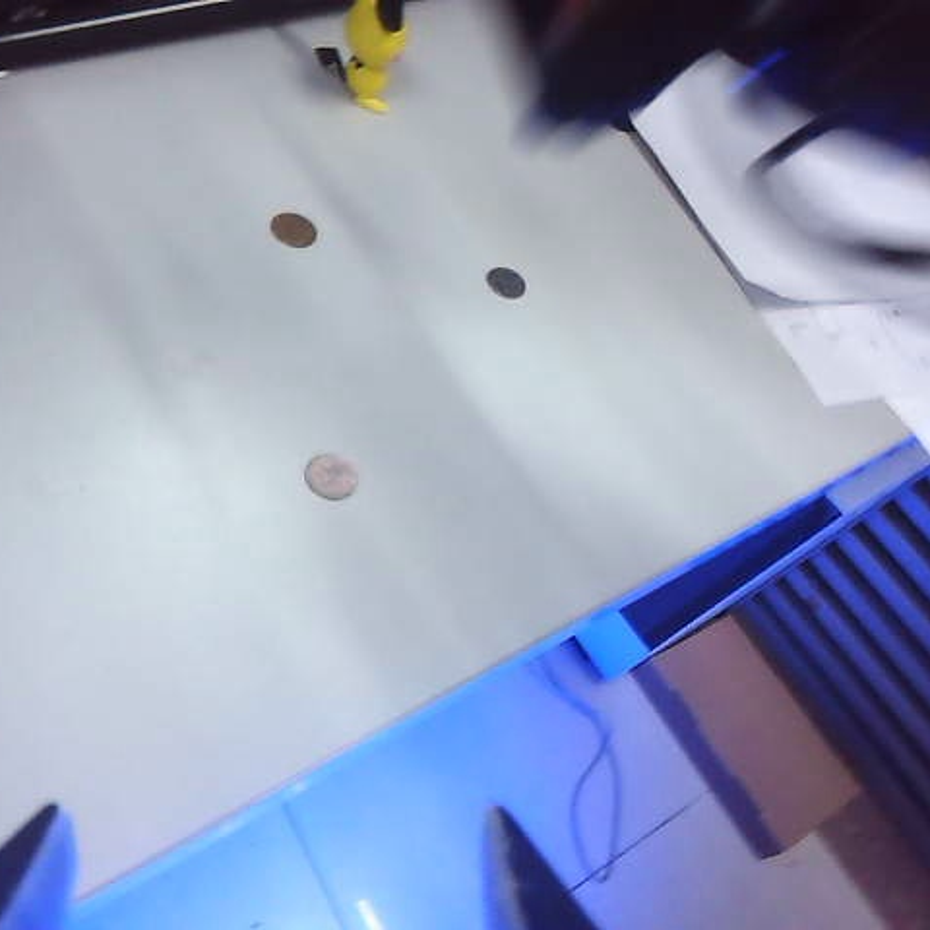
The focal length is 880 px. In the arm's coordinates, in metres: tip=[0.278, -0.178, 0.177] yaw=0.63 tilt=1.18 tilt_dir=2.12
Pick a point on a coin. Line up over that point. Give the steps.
Coin: at (289, 231)
Going straight down, the gripper lands: below the picture
Error right in the picture ≈ 0.004 m
Error up in the picture ≈ 0.287 m
Picture right, in the arm's axes = (cos(yaw), sin(yaw)) = (cos(0.63), sin(0.63)) = (0.808, 0.589)
Picture up, in the arm's axes = (-sin(yaw), cos(yaw)) = (-0.589, 0.808)
Move = error right × picture right + error up × picture up = 0.004 × (0.808, 0.589) + 0.287 × (-0.589, 0.808) = (-0.166, 0.234) m
Target = tip + move = (0.278, -0.178) + (-0.166, 0.234) = (0.112, 0.056) m
Length of the move = √((-0.166)² + 0.234²) = 0.287 m
Lined up before moving (within 0.02 m)? 0.287 ≥ 0.02, so no
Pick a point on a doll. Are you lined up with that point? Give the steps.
Doll: at (372, 47)
Going straight down, the gripper lands: below the picture
Error right in the picture ≈ 0.032 m
Error up in the picture ≈ 0.388 m
Picture right, in the arm's axes = (cos(yaw), sin(yaw)) = (cos(0.63), sin(0.63)) = (0.808, 0.589)
Picture up, in the arm's axes = (-sin(yaw), cos(yaw)) = (-0.589, 0.808)
Move = error right × picture right + error up × picture up = 0.032 × (0.808, 0.589) + 0.388 × (-0.589, 0.808) = (-0.203, 0.332) m
Target = tip + move = (0.278, -0.178) + (-0.203, 0.332) = (0.075, 0.154) m
Length of the move = √((-0.203)² + 0.332²) = 0.389 m
Lined up (within 0.02 m)? 0.389 ≥ 0.02, so no
